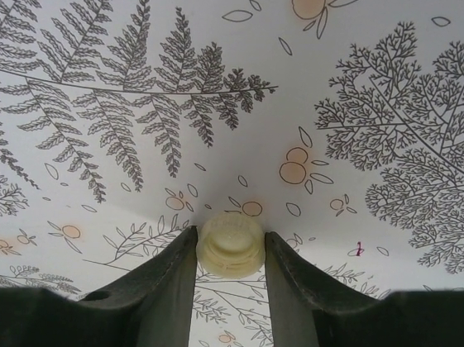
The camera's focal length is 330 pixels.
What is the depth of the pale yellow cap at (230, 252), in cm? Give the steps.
Physical size ≈ 2.9 cm
Endpoints: (230, 212), (230, 278)
Size in pixels = 278 - 212 = 66 px
Depth = focal length · physical size / size in pixels = 330 · 2.9 / 66 = 14.5 cm
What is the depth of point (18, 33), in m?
0.110
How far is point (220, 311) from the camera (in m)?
0.181
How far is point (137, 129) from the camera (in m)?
0.126
